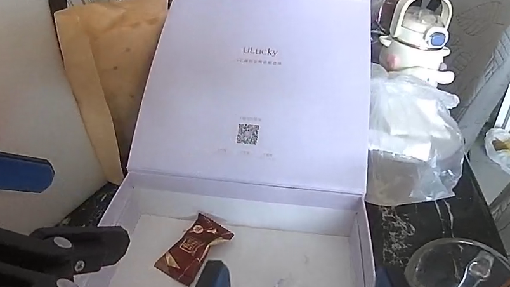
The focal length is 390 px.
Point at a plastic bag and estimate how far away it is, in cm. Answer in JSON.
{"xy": [417, 145], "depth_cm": 36.3}
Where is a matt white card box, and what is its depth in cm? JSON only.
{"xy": [262, 56], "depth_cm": 38.1}
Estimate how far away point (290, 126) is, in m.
0.36
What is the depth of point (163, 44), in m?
0.38
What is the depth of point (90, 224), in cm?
36.1
